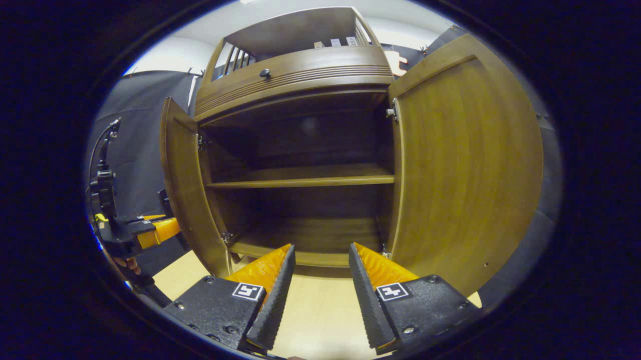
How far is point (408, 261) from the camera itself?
0.847 ft

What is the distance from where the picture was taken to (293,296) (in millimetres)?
391

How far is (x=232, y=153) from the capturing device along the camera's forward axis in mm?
551

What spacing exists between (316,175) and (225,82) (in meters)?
0.403

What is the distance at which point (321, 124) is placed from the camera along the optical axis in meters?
0.614

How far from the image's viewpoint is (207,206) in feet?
1.414

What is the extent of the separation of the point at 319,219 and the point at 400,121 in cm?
59.7

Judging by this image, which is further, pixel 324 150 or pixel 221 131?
pixel 324 150

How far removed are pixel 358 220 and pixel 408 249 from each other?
435 millimetres

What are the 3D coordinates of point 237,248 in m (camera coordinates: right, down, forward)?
(-0.317, 0.277, 0.500)

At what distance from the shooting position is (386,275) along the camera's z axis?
84 mm

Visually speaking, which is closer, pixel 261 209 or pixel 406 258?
pixel 406 258

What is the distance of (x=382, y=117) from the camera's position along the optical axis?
383 mm

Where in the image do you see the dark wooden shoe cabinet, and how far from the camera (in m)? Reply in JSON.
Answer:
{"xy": [295, 70], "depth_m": 0.276}

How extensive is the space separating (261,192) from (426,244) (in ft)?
2.450

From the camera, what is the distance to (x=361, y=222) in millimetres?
680

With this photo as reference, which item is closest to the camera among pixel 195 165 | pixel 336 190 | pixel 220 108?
pixel 220 108

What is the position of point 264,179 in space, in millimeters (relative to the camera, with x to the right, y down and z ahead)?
(-153, -12, 413)

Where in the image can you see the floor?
(320,315)
